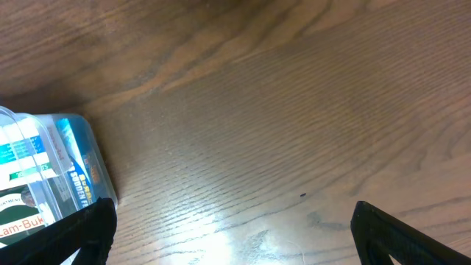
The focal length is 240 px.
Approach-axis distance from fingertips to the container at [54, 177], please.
89 mm

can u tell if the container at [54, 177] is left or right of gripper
Left

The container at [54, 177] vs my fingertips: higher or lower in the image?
Higher

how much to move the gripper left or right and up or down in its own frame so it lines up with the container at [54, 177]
148 mm to the left, then 45 mm down

